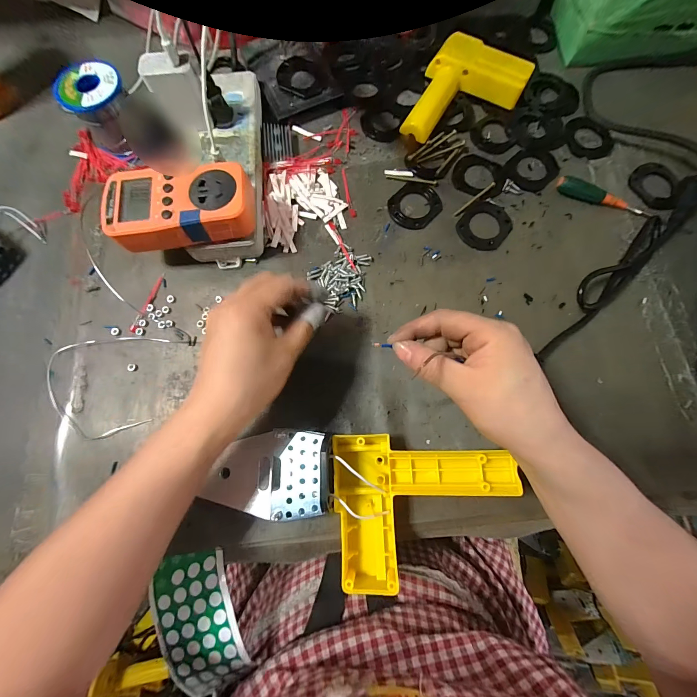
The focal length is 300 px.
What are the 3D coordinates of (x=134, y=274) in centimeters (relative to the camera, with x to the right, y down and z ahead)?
(-22.7, -7.9, 32.3)

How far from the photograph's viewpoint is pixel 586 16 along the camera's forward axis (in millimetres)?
350

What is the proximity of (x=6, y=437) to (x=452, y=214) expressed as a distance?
488 mm

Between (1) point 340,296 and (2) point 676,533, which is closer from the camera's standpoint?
(2) point 676,533

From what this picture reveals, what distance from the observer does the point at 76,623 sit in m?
0.166

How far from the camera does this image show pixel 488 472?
9.70 inches

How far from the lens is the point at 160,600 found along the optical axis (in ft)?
0.803

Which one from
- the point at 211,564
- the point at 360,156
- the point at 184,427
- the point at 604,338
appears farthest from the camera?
the point at 360,156

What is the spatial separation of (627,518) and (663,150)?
419 mm

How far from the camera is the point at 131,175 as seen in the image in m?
0.278

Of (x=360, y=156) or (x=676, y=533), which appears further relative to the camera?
(x=360, y=156)

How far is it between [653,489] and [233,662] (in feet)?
1.263

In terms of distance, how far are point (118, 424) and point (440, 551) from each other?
1.132 feet

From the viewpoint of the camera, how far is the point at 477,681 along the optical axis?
20.0cm

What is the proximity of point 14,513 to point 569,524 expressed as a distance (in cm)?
44.4

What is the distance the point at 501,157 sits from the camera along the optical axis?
35.5 cm

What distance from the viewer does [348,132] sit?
0.365 m

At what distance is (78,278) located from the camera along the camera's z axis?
0.320 m

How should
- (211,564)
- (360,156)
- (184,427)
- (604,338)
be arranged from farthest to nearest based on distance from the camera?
(360,156) > (604,338) > (211,564) > (184,427)

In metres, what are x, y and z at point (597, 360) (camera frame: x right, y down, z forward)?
(0.243, 0.012, 0.298)

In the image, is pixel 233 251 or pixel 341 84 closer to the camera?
pixel 233 251

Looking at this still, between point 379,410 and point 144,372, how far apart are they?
0.231 metres

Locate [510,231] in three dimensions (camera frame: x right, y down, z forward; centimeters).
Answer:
(17.6, -12.7, 33.1)
